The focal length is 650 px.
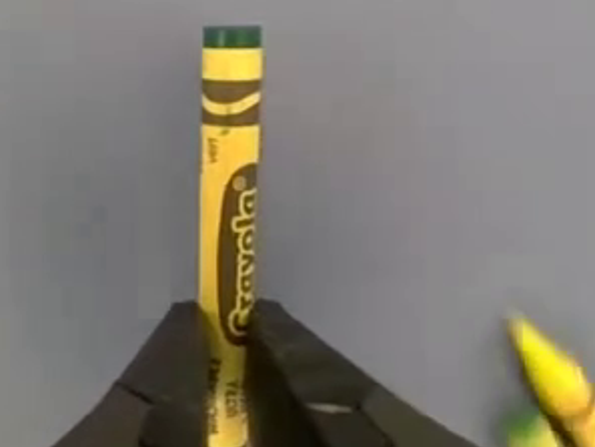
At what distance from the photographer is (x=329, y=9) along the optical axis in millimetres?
113

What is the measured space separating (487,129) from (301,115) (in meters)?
0.034

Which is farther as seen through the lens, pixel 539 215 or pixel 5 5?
pixel 539 215

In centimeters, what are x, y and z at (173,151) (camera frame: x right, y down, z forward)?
(-2.2, -1.2, 11.1)

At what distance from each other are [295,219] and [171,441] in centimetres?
6.3

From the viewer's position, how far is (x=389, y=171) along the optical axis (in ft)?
0.401

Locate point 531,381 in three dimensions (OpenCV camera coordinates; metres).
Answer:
(0.045, 0.031, 0.138)

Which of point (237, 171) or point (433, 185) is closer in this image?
point (237, 171)

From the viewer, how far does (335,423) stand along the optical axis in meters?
0.067

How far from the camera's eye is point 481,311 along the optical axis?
133mm

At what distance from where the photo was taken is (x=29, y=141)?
0.341 ft

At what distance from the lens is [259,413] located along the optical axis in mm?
95

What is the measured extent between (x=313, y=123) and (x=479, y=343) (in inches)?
2.16

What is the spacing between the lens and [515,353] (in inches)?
5.40

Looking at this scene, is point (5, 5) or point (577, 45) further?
point (577, 45)

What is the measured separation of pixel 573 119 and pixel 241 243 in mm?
70

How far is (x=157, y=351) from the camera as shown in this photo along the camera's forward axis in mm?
82

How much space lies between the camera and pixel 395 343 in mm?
130

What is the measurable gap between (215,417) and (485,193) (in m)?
0.065

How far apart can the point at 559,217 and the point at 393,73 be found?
0.141 feet

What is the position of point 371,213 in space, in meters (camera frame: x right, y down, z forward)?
(0.013, -0.002, 0.123)
